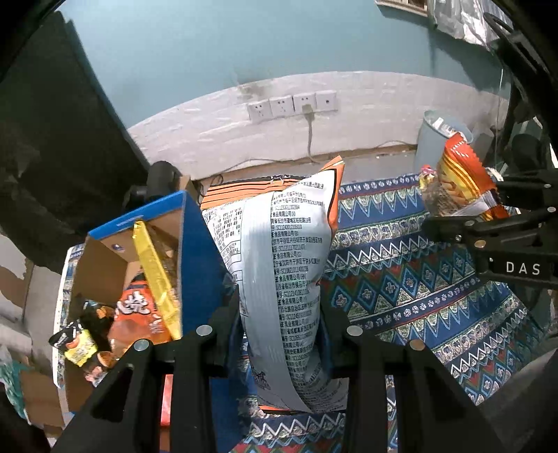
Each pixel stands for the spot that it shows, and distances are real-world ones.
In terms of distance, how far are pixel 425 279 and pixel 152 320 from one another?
1.211 feet

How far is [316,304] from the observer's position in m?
0.086

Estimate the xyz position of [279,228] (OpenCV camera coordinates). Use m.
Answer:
(0.001, -0.003, 0.083)

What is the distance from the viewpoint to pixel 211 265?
0.266 m

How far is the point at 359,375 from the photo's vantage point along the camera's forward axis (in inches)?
2.05

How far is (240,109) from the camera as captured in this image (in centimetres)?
68.6

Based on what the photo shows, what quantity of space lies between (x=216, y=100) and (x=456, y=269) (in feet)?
2.754

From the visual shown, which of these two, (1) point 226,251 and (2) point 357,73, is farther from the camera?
(2) point 357,73

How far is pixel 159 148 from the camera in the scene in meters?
0.764

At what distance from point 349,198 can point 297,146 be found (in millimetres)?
623

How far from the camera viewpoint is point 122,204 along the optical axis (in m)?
0.652

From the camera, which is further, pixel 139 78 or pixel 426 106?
pixel 426 106

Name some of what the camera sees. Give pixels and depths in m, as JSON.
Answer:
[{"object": "open blue cardboard box", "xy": [195, 251], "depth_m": 0.227}, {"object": "silver-and-orange snack bag", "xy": [279, 278], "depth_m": 0.081}]

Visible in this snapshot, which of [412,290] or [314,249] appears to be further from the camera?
[412,290]

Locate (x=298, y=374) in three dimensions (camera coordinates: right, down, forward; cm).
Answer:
(0.9, 6.1, 8.0)

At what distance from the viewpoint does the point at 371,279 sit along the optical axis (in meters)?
0.270

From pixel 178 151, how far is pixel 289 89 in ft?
1.712

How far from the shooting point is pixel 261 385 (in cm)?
8.8
